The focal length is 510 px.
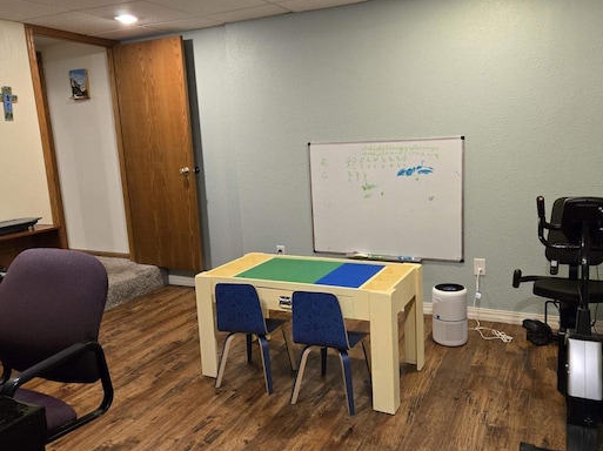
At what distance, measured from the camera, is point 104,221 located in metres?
5.34

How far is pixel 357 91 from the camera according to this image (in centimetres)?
389

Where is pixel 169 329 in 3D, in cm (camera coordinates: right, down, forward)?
(-99, 79, 390)

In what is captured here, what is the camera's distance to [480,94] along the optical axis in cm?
350

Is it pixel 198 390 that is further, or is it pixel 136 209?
pixel 136 209

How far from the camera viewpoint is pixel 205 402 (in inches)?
109

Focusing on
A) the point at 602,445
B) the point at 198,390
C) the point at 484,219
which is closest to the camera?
the point at 602,445

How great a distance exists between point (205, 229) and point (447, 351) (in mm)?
2558

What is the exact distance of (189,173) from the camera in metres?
4.59

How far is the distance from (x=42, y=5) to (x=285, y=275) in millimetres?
2518

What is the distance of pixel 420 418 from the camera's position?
251 cm

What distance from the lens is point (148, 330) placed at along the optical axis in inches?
154

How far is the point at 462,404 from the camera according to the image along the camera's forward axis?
262 centimetres

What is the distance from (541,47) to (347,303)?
2155mm

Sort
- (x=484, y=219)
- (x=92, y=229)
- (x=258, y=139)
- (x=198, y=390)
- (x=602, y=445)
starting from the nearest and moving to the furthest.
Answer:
(x=602, y=445)
(x=198, y=390)
(x=484, y=219)
(x=258, y=139)
(x=92, y=229)

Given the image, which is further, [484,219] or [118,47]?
[118,47]

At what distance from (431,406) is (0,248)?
325 cm

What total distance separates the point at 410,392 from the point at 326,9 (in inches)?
110

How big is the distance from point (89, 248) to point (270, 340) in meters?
2.82

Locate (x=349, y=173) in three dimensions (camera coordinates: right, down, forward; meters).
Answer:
(0.38, -0.41, 4.03)

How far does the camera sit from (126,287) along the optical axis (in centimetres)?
460

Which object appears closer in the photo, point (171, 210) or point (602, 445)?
point (602, 445)

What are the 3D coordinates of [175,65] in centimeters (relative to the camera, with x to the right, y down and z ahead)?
(-108, -137, 444)
